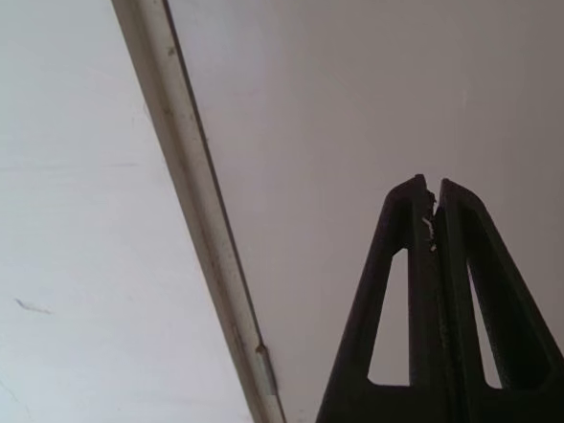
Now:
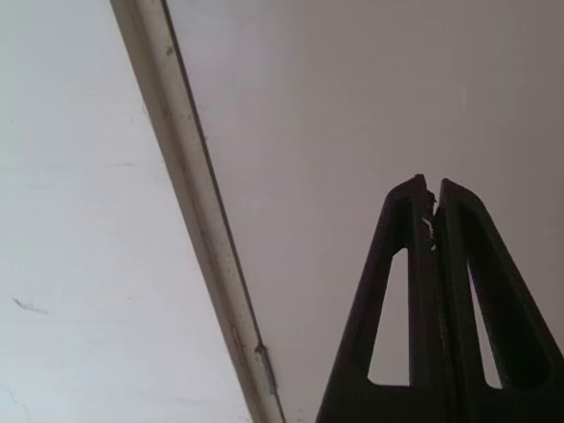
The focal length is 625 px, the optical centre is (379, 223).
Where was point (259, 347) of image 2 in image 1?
[259, 347]
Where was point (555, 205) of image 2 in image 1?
[556, 205]
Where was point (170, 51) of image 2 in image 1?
[172, 51]
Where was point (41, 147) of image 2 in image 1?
[43, 147]
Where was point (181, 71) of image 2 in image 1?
[182, 71]
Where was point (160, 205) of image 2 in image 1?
[161, 205]
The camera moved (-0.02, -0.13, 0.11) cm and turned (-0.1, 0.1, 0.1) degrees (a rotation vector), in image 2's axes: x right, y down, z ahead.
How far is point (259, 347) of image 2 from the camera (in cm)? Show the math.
In image 1: (259, 347)
Lens distortion: small
With the camera's turn undone = (259, 347) rotated by (0.1, -0.1, -0.1) degrees = (258, 346)
Parallax in x = 258 - 259 = -1 px, too small to triangulate
Depth by eye ≈ 83.3 cm
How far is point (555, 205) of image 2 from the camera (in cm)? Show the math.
In image 1: (556, 205)
Lens distortion: small
With the camera's turn undone = (556, 205) rotated by (0.1, -0.1, -0.1) degrees = (555, 204)
Parallax in y = 204 - 205 = -1 px, too small to triangulate
Depth by eye ≈ 67.3 cm
